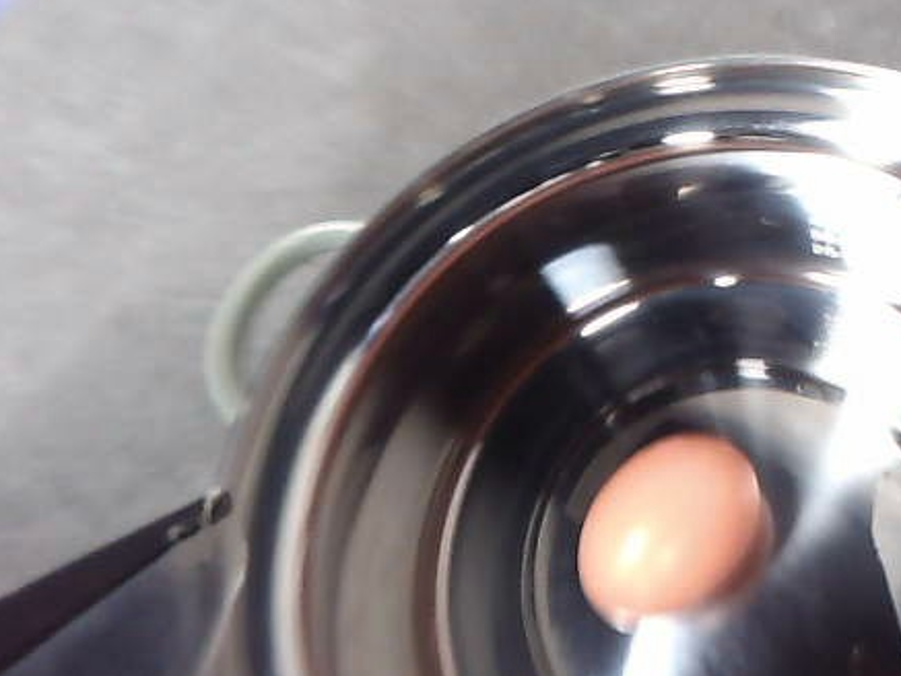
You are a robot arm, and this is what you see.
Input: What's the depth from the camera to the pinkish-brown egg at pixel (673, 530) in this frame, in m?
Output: 0.25 metres
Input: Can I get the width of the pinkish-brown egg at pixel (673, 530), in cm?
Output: 6 centimetres
